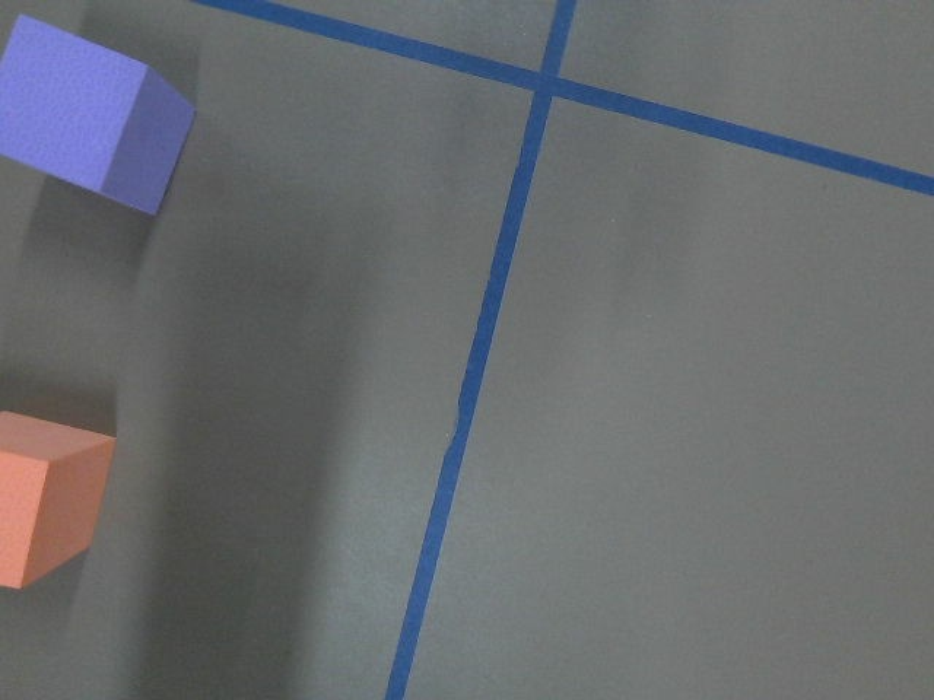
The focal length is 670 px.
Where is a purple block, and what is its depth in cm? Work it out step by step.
Pixel: (92, 117)
Endpoints: (62, 178), (112, 51)
Apparent size = sqrt((112 - 62)^2 + (178 - 51)^2) = 136 px
Physical size: about 6.0 cm
Depth = focal length * physical size / apparent size = 670 * 6.0 / 136 = 29.6 cm
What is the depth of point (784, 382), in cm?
37.5
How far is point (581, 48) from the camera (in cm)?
36.5
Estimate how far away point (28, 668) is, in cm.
36.0
